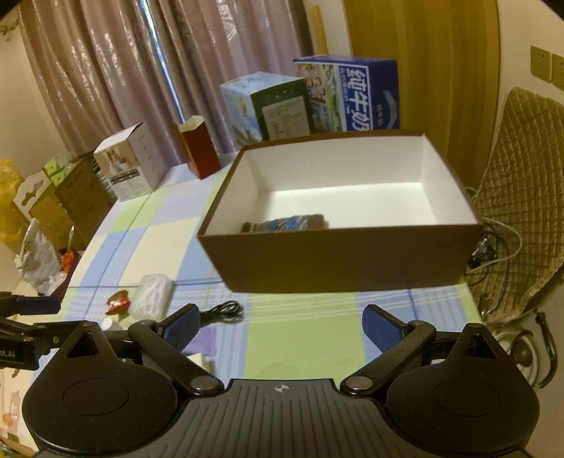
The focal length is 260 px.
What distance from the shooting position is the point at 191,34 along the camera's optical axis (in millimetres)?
1015

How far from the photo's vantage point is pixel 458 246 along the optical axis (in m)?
0.256

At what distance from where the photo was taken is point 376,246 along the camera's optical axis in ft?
0.908

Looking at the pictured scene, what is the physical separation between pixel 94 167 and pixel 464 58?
1.794 m

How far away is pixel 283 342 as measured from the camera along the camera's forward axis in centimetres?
32.0

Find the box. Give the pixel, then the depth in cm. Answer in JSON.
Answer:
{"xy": [338, 260], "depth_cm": 30.3}

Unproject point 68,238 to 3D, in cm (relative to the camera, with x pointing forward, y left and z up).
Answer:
(101.4, 107.2, 2.9)

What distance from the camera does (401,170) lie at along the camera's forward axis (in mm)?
455

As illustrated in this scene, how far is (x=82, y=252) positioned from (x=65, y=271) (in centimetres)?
18.0

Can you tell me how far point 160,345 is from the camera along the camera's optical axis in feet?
0.241

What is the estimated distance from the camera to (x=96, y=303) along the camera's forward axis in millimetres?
435

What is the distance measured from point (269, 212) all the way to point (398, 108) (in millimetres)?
367

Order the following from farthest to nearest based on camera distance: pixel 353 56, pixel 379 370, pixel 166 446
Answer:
pixel 353 56 → pixel 379 370 → pixel 166 446

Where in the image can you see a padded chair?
(518, 175)

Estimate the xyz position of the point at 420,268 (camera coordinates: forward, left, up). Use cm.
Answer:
(29.5, -17.2, -3.0)

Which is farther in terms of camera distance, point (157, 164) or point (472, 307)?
point (157, 164)

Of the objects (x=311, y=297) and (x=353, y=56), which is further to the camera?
(x=353, y=56)

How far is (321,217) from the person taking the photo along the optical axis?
1.408ft

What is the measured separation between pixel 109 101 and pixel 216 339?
1.656 metres
